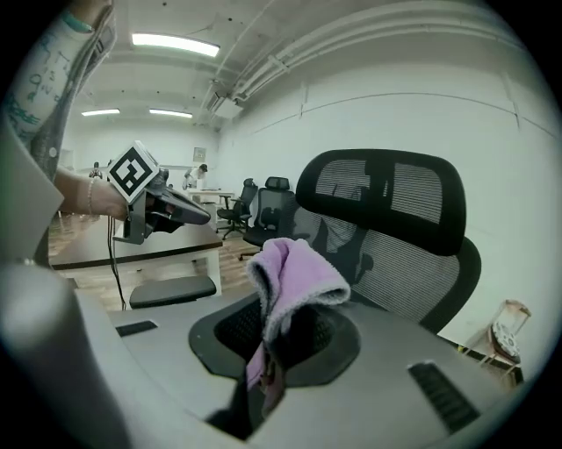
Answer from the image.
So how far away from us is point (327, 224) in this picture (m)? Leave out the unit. 0.35
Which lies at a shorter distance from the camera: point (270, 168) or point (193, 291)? point (193, 291)
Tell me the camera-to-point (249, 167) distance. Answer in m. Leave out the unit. 2.68
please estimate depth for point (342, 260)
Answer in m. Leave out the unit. 0.30
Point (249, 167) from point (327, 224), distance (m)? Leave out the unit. 2.73
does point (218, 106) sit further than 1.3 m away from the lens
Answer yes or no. yes
